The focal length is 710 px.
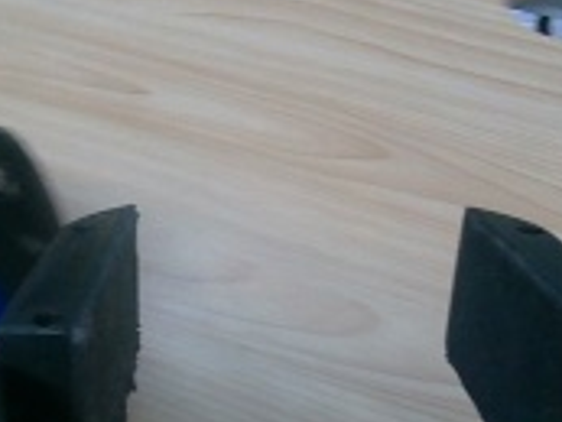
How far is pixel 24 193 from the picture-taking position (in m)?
0.184

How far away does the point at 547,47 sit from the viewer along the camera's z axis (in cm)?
28.0

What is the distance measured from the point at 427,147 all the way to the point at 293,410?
0.107m

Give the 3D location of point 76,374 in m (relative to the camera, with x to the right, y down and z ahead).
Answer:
(-0.022, 0.018, 0.073)

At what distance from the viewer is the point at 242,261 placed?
9.16 inches

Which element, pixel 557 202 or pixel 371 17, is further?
pixel 371 17

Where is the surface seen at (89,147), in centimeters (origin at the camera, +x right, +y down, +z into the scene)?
(-7.3, -2.4, 26.6)

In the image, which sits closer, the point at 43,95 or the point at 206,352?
the point at 206,352

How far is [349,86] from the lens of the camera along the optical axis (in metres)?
0.275

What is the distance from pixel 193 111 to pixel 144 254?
0.214ft

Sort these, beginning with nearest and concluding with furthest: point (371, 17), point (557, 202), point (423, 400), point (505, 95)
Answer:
point (423, 400), point (557, 202), point (505, 95), point (371, 17)

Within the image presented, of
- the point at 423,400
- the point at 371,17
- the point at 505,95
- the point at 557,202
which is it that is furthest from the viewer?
the point at 371,17

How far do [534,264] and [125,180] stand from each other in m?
0.189

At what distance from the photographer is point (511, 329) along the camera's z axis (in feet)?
0.301

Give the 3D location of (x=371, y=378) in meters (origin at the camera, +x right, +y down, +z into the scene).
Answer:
(0.026, 0.049, 0.207)

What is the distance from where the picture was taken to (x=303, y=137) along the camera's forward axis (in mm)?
262

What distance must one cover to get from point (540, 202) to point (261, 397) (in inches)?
4.44

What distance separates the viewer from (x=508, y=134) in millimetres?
257

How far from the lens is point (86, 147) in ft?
0.872

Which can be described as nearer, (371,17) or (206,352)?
(206,352)

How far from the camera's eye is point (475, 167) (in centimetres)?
24.9

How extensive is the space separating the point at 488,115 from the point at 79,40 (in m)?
0.171
